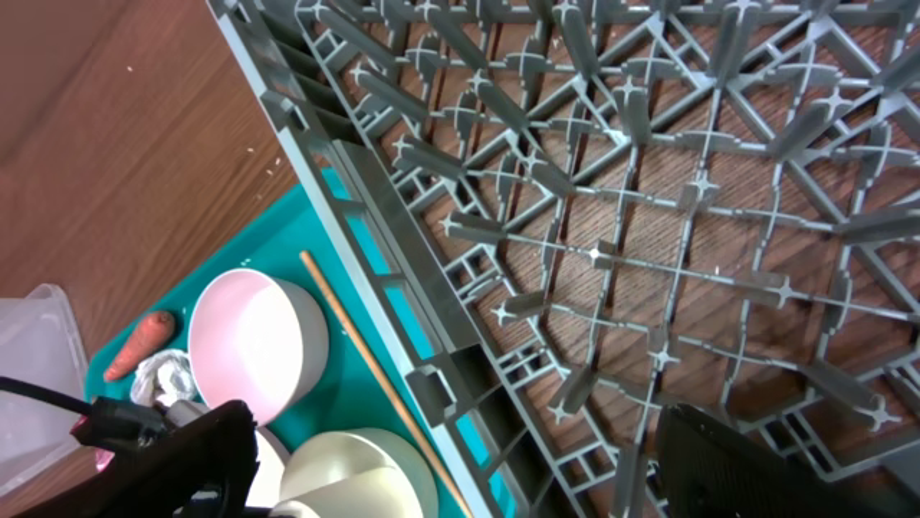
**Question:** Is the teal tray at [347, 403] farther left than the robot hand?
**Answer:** yes

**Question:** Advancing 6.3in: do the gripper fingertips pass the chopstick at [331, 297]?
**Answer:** no

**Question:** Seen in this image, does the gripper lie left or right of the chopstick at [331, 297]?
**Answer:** right

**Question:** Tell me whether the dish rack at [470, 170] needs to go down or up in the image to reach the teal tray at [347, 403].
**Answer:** down

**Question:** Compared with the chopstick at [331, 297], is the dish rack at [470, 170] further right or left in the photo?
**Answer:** right

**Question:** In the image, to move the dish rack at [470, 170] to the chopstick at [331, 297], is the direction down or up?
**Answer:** down

